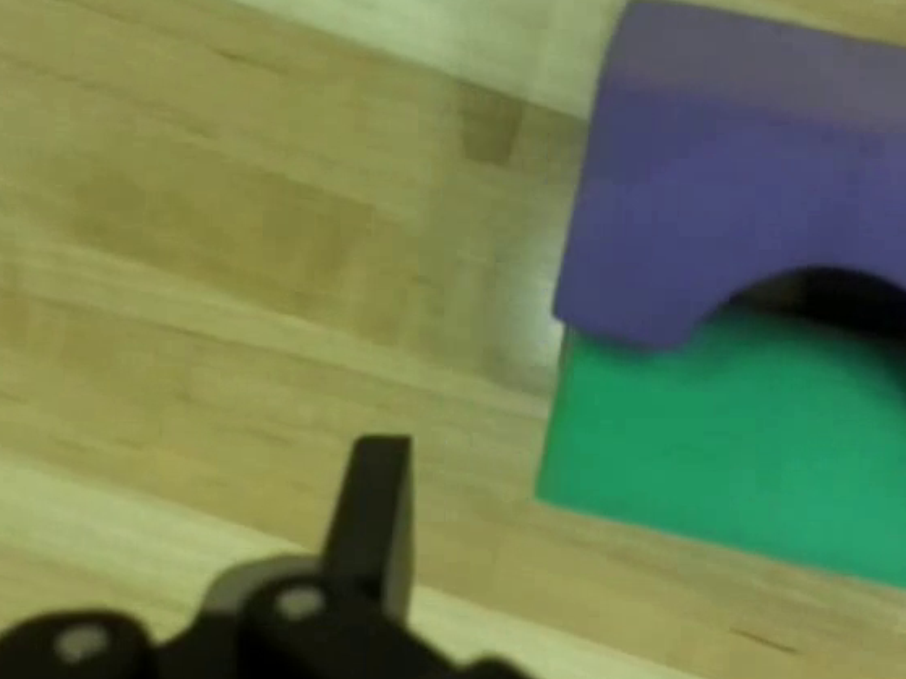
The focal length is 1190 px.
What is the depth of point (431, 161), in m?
0.192
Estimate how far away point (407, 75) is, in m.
0.184
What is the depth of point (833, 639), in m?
0.233
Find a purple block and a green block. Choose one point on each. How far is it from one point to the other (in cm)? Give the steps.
Purple block: at (799, 148), depth ~ 13.9 cm
Green block: at (770, 439), depth ~ 16.5 cm
Offset across the image ~ 3.6 cm
Depth offset = 16.5 - 13.9 = 2.6 cm
Distance = sqrt(offset across the image**2 + depth offset**2) = sqrt(3.6**2 + 2.6**2) = 4.4 cm
